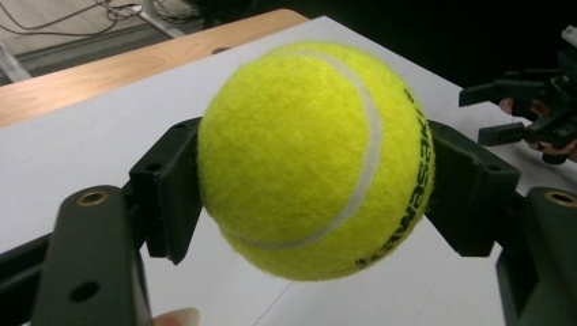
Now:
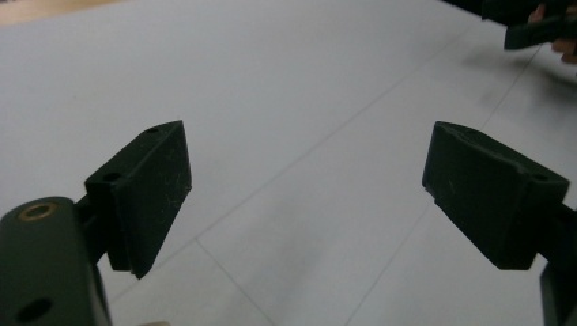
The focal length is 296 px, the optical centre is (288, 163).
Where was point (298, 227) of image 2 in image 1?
out of view
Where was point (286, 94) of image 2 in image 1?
hidden
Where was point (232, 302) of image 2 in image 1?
out of view
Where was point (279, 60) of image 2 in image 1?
hidden
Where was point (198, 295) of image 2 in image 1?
out of view
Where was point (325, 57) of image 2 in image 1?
hidden
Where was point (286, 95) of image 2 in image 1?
hidden
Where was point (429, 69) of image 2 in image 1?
hidden
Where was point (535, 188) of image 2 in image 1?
on the gripper
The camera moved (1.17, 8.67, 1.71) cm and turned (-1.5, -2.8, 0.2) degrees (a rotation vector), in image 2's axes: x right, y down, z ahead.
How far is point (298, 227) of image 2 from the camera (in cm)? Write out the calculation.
Same point in image 1: out of view, so can't triangulate
Depth ≈ 18.4 cm
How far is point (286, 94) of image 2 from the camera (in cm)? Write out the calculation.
Same point in image 1: hidden, so can't triangulate
Depth ≈ 27.0 cm
